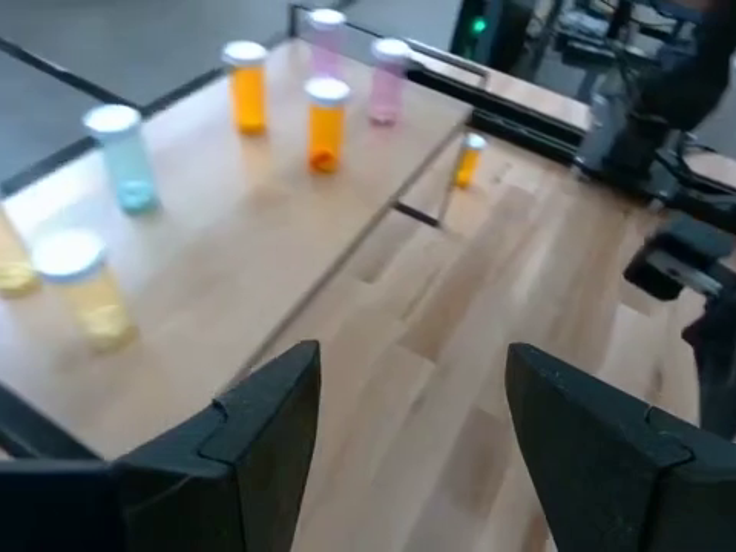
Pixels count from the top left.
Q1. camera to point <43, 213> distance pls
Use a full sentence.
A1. The camera is separated from point <43, 213> by 30.9 centimeters.

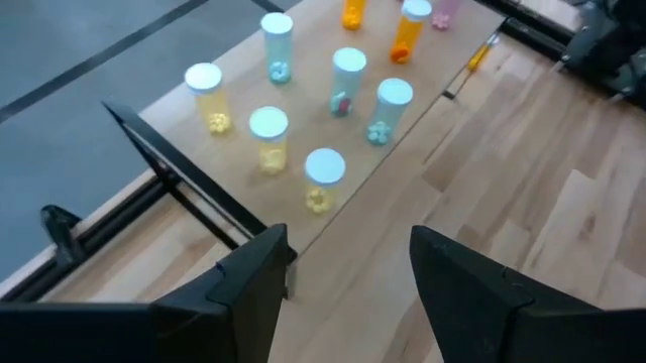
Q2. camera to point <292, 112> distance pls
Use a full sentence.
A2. The camera is separated from point <292, 112> by 31.1 centimeters.

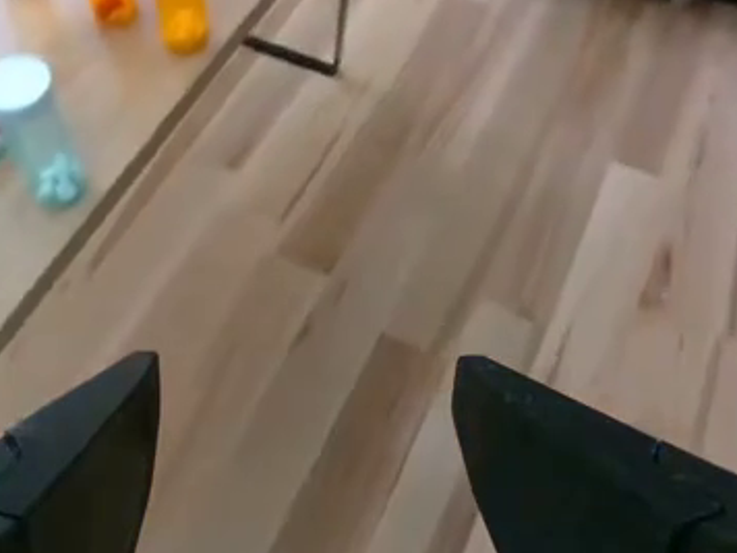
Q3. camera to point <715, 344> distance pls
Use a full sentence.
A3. The camera is separated from point <715, 344> by 43.1 centimeters.

